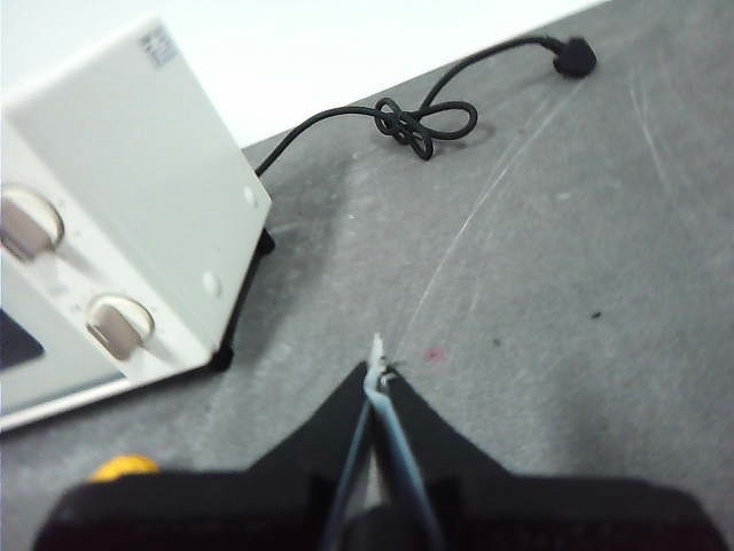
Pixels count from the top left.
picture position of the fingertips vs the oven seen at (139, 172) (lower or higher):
lower
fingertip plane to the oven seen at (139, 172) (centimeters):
19.2
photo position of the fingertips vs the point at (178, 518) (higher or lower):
higher
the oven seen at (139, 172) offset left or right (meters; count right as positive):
-0.139
